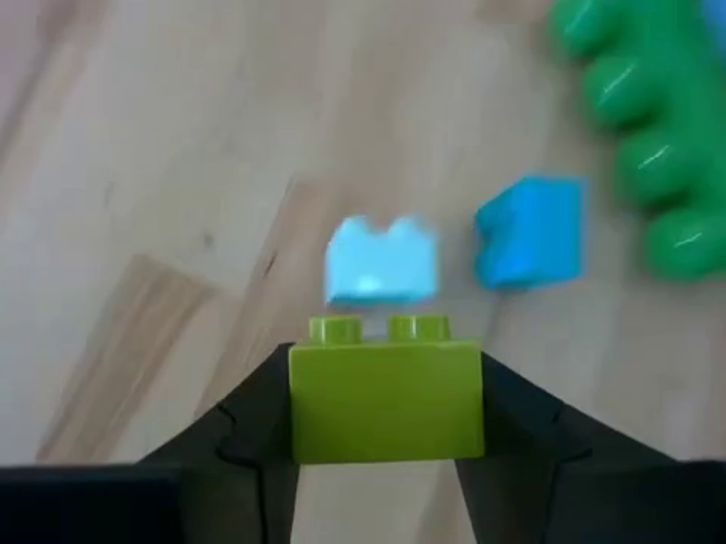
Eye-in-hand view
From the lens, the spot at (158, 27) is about 179 millimetres away.
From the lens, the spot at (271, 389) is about 79 millimetres away.
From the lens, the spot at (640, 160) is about 184 millimetres away.
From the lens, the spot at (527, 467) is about 68 millimetres away.
